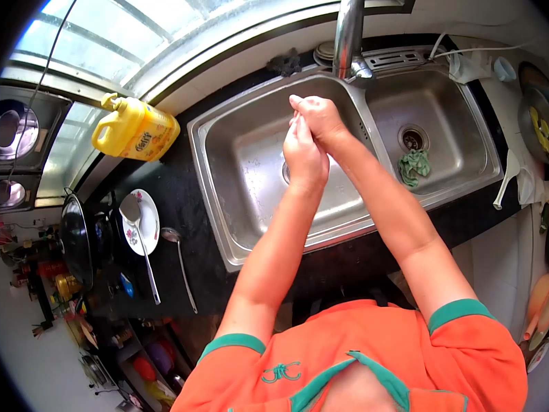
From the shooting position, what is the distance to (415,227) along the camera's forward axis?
230 mm

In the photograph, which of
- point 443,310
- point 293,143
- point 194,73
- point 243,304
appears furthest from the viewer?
point 194,73

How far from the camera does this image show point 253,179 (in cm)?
69.6

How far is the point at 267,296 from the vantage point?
0.28 metres

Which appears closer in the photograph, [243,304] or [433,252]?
[433,252]

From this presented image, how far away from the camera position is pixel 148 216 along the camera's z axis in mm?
567

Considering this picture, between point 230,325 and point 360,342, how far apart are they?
0.532 ft

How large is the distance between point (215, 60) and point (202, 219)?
0.40 meters

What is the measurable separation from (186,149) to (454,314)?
2.123 feet

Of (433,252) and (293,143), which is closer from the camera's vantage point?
(433,252)

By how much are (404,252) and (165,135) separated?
586mm

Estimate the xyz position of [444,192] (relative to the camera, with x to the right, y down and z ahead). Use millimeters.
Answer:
(417, -40, 398)

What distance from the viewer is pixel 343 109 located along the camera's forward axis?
0.55 metres

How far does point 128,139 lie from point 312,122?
16.35 inches

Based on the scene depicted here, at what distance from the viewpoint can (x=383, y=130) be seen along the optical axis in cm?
55.3

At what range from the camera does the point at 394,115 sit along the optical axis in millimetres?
534

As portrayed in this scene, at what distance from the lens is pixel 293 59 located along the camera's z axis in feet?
1.41

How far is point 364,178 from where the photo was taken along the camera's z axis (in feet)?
0.91

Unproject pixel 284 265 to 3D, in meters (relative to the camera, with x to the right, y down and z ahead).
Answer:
(0.014, 0.085, 0.293)

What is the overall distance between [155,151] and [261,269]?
0.46 m

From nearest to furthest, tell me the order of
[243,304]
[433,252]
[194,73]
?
[433,252], [243,304], [194,73]

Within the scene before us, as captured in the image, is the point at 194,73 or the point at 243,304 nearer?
the point at 243,304

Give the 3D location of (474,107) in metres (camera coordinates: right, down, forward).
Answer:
(0.540, -0.289, 0.334)
